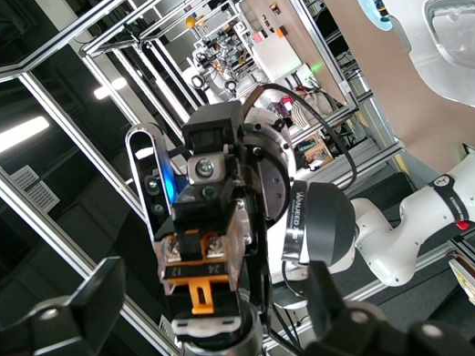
Q: How close are the fingertips to the white lid at (458, 33), distance-wise? In centimetres, please.
A: About 41.8 cm.
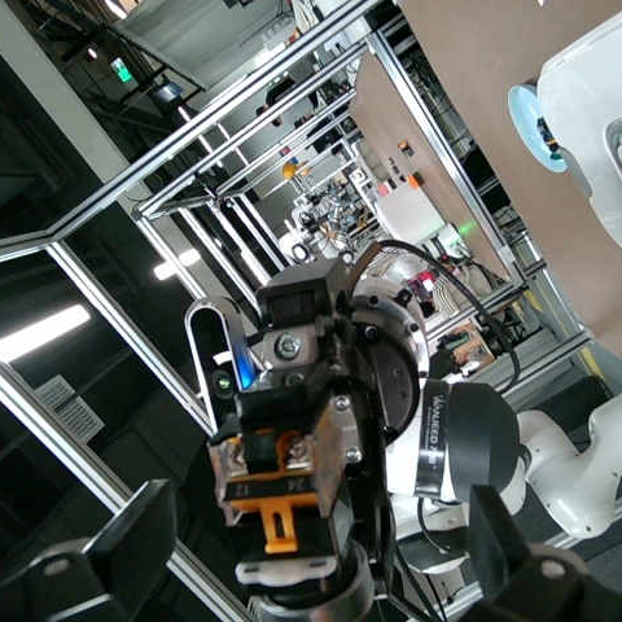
Q: How close are the fingertips to the switch at (281, 490), distance-wise? In centimetres, please.
A: About 2.0 cm.
